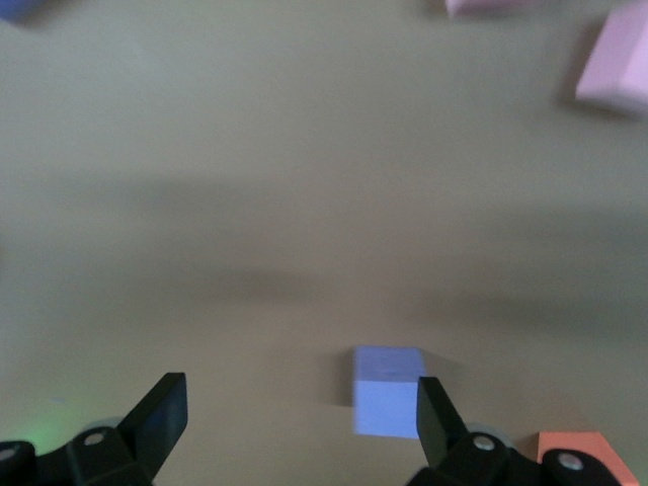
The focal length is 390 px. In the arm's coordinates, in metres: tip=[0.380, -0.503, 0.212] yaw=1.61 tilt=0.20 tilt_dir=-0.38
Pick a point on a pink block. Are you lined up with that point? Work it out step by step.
Pink block: pixel (613, 81)
Where the gripper would land: (334, 250)
Offset right in the picture: about 0.206 m
Offset up in the picture: about 0.140 m
Picture right, in the arm's axes = (cos(yaw), sin(yaw)) = (cos(1.61), sin(1.61)) = (-0.039, 0.999)
Picture up, in the arm's axes = (-sin(yaw), cos(yaw)) = (-0.999, -0.039)
Move = offset right * picture right + offset up * picture up = 0.206 * (-0.039, 0.999) + 0.140 * (-0.999, -0.039) = (-0.148, 0.200) m
Target = tip + move = (0.380, -0.503) + (-0.148, 0.200) = (0.232, -0.303) m
Length of the move = sqrt((-0.148)^2 + 0.200^2) = 0.249 m
Lined up (within 0.02 m)? 0.249 >= 0.02, so no
